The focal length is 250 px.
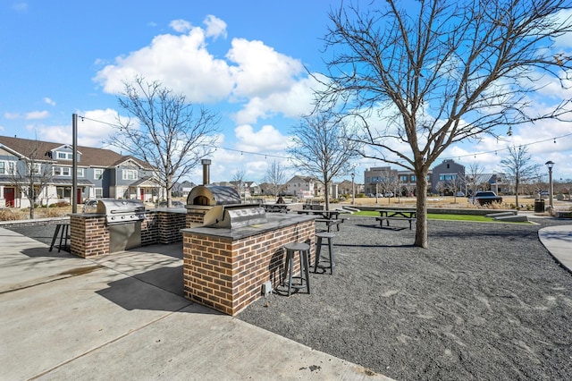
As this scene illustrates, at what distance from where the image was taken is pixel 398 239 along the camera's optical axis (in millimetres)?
8555

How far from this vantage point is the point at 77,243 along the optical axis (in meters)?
6.36

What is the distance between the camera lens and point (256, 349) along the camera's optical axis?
8.57 feet

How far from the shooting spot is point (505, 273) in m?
5.01

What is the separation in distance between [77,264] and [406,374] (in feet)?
21.8

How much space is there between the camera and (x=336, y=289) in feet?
13.9

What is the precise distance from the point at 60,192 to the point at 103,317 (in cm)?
3444

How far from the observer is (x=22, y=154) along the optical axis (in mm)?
24766

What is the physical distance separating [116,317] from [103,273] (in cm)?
225

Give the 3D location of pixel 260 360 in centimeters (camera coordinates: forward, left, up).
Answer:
(243, 25, -166)

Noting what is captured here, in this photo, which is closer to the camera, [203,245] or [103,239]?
[203,245]

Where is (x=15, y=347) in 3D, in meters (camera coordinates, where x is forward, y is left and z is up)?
(2.60, 2.81, -1.63)

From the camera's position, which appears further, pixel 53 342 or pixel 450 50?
pixel 450 50

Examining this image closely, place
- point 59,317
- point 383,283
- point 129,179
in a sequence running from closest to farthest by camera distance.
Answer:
1. point 59,317
2. point 383,283
3. point 129,179

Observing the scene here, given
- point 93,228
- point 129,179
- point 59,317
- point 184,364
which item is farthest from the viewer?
point 129,179

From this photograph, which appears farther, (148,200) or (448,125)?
(148,200)

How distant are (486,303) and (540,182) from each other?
50573 millimetres

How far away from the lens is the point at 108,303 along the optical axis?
3.59 metres

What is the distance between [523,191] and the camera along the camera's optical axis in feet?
165

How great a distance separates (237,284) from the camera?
3.40 metres

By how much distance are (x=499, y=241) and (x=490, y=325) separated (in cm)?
640

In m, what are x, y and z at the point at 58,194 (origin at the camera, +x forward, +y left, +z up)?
(28.27, 25.77, -0.46)

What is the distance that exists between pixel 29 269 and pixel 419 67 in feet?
33.6
